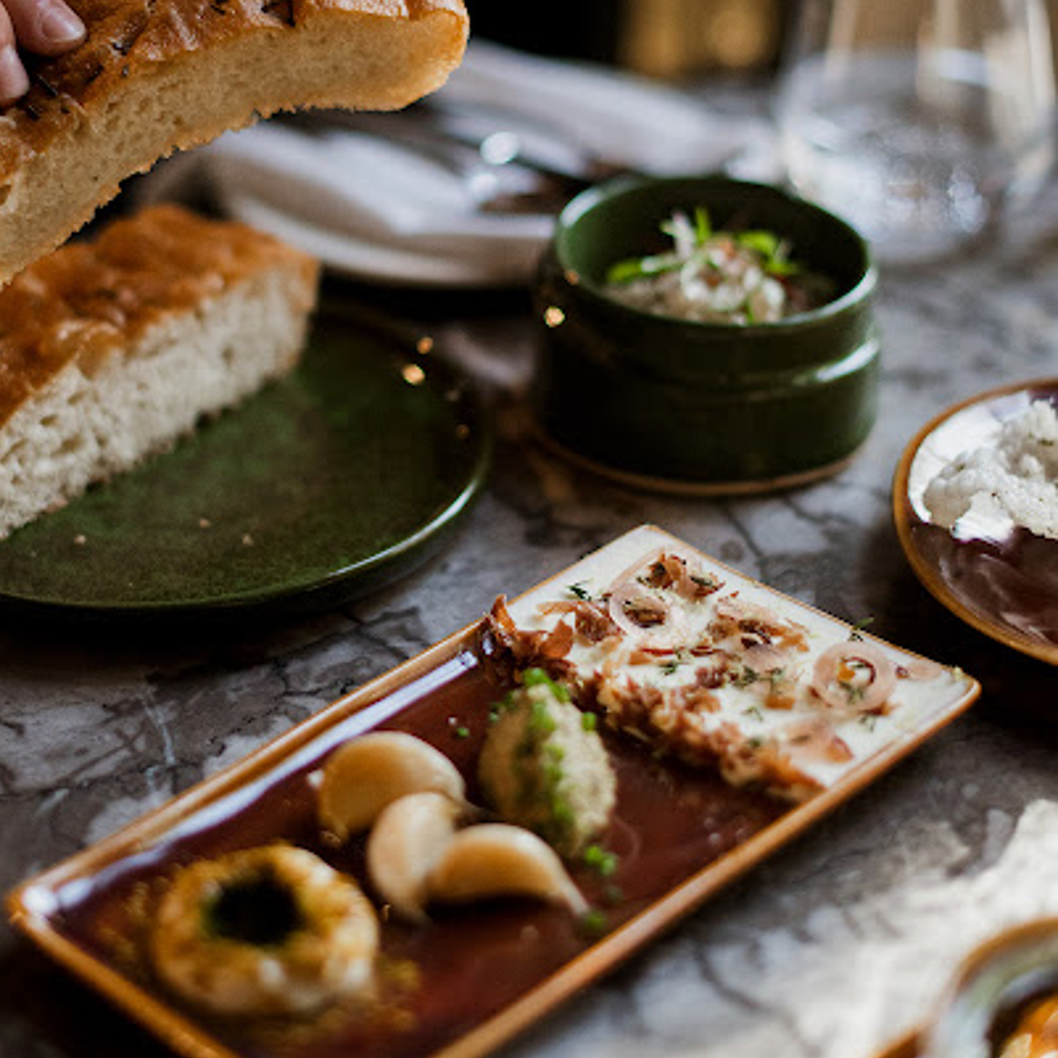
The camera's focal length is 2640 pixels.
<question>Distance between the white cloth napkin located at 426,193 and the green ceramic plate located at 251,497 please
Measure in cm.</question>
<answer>16.9 cm</answer>
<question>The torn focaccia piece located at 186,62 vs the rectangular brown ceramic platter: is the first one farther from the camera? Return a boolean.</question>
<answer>true</answer>
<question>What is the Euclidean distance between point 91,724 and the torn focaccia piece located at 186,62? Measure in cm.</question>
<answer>17.7 cm</answer>
